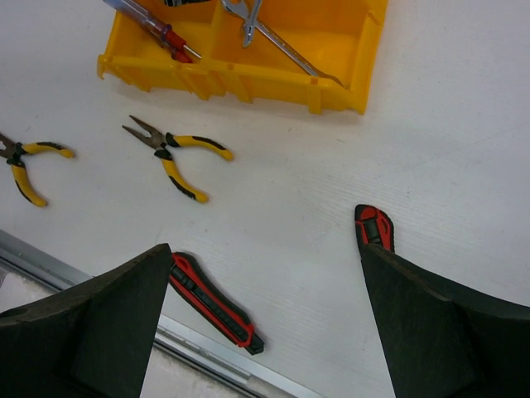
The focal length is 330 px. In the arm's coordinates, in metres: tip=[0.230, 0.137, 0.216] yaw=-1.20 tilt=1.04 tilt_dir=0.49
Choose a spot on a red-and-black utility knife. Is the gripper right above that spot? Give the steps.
Red-and-black utility knife: pixel (188, 279)
Going straight down, the gripper lands at: (308, 257)
Gap right in the picture ≈ -0.137 m
Gap up in the picture ≈ -0.023 m
Picture right, in the arm's axes = (cos(yaw), sin(yaw)) = (cos(-1.20), sin(-1.20)) = (0.362, -0.932)
Picture up, in the arm's axes = (-sin(yaw), cos(yaw)) = (0.932, 0.362)
Move = gap right × picture right + gap up × picture up = -0.137 × (0.362, -0.932) + (-0.023) × (0.932, 0.362) = (-0.071, 0.119) m
New position = tip + move = (0.230, 0.137) + (-0.071, 0.119) = (0.159, 0.256) m
Length of the move = √((-0.071)² + 0.119²) = 0.139 m
Lined up (within 0.02 m)? 0.139 ≥ 0.02, so no
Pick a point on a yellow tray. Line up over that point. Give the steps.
Yellow tray: pixel (335, 33)
Going straight down, the gripper lands at: (308, 257)
Gap right in the picture ≈ 0.045 m
Gap up in the picture ≈ 0.269 m
Picture right, in the arm's axes = (cos(yaw), sin(yaw)) = (cos(-1.20), sin(-1.20)) = (0.362, -0.932)
Picture up, in the arm's axes = (-sin(yaw), cos(yaw)) = (0.932, 0.362)
Move = gap right × picture right + gap up × picture up = 0.045 × (0.362, -0.932) + 0.269 × (0.932, 0.362) = (0.267, 0.055) m
New position = tip + move = (0.230, 0.137) + (0.267, 0.055) = (0.497, 0.192) m
Length of the move = √(0.267² + 0.055²) = 0.273 m
Lined up to begin with (within 0.02 m)? 0.273 ≥ 0.02, so no
